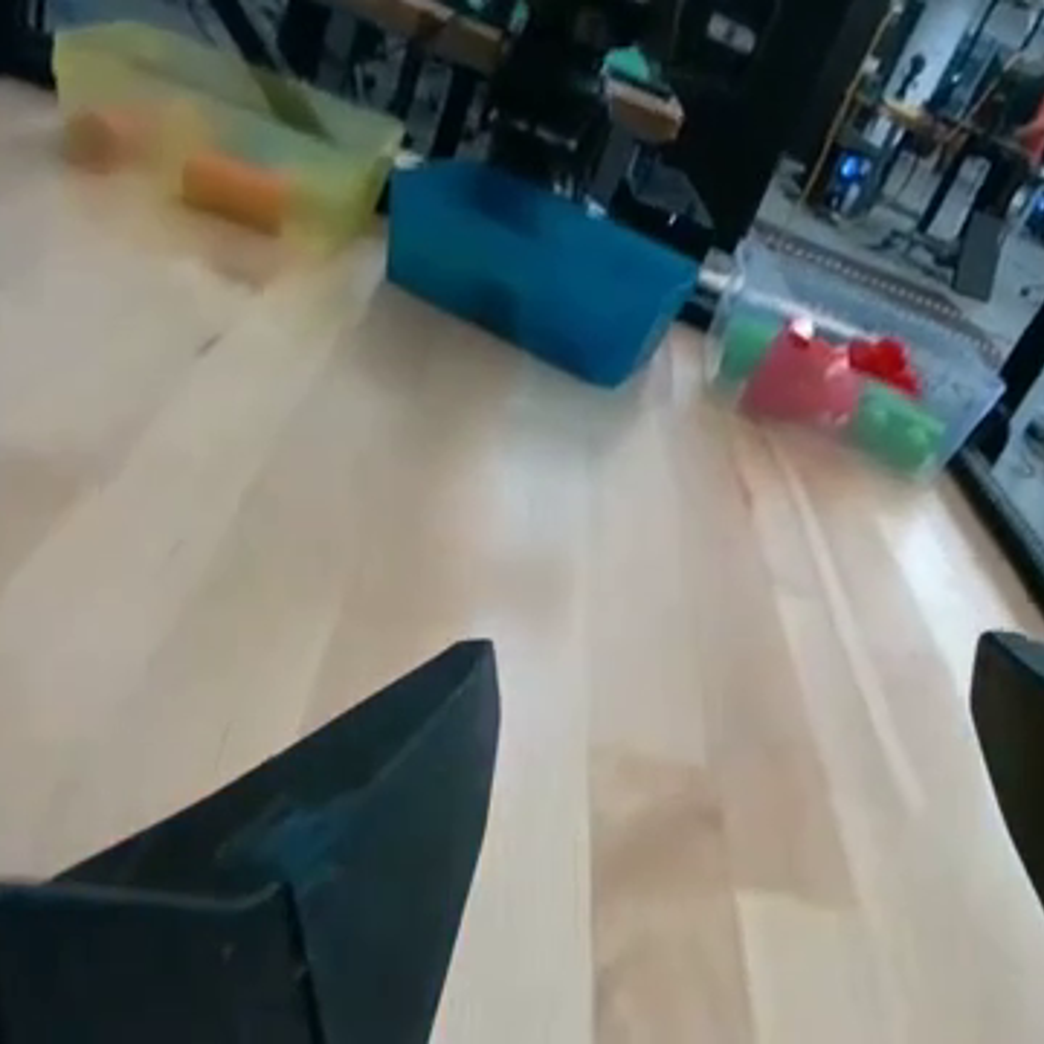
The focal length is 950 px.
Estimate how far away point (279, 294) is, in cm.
52.1
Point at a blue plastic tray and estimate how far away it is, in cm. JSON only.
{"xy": [503, 256], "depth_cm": 56.4}
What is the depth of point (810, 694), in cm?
40.1
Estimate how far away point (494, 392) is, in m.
0.52
